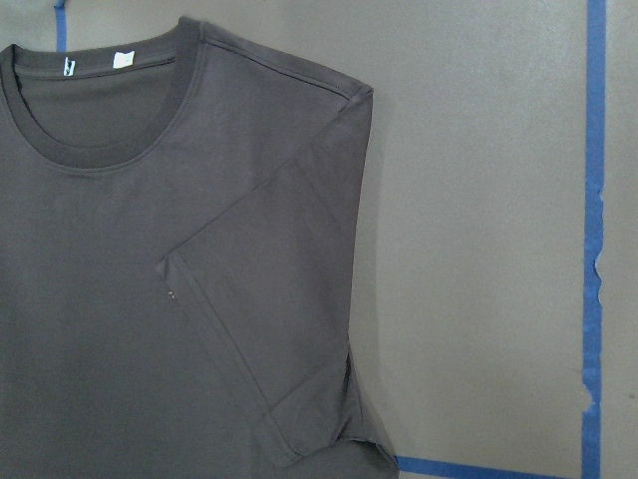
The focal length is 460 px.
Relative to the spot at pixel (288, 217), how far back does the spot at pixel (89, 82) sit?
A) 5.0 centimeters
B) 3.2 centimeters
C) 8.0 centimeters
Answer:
A
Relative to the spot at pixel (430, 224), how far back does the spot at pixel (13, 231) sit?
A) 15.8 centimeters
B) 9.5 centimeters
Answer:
B
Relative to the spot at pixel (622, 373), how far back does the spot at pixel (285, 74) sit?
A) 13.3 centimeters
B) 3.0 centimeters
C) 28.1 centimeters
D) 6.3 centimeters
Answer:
D
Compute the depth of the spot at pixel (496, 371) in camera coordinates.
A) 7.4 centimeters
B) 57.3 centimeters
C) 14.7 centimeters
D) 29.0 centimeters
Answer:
D
